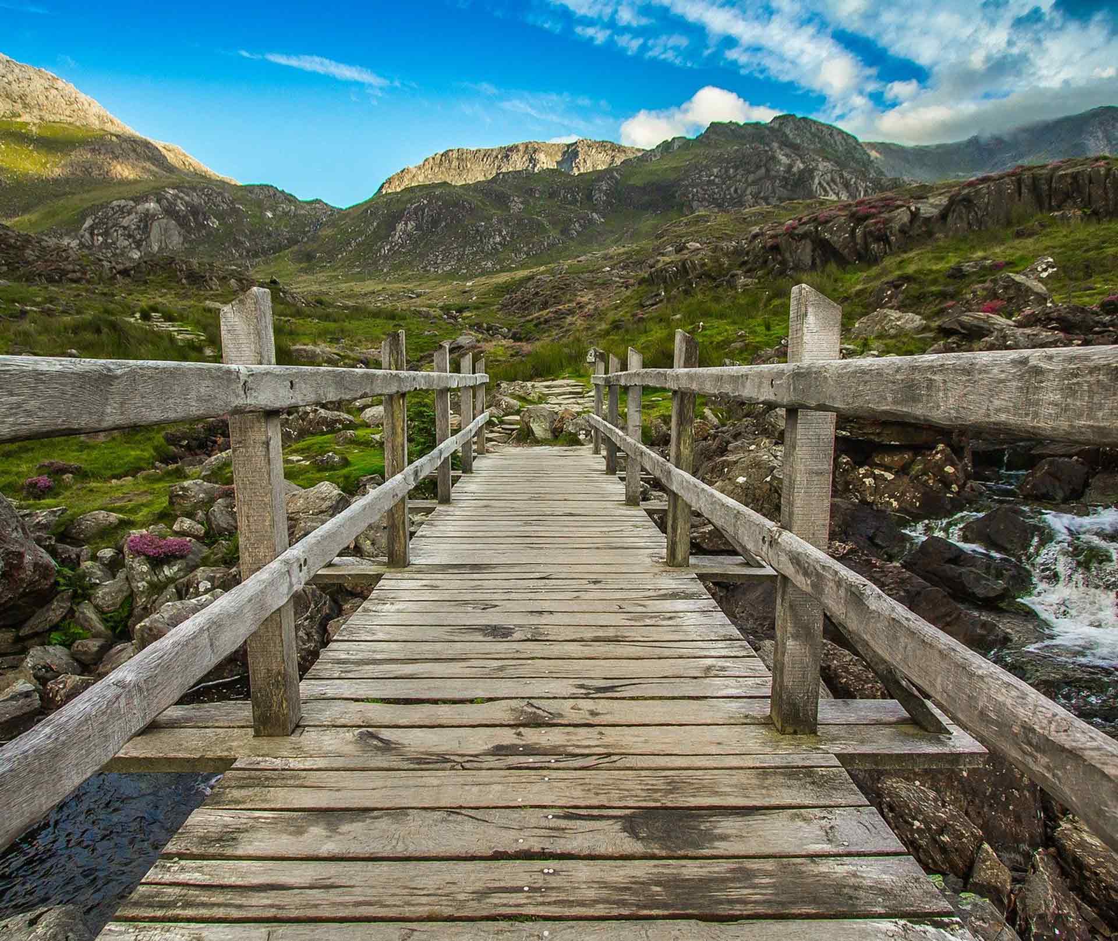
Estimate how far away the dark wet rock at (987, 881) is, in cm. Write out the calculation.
Edge pixels: (984, 841), (1006, 912)
True size: about 37.6 cm
Apparent size = sqrt((1006 - 984)^2 + (912 - 841)^2) = 74 px
Focal length: about 620 px
Distance = focal length * true size / apparent size = 620 * 37.6 / 74 = 315.0 cm
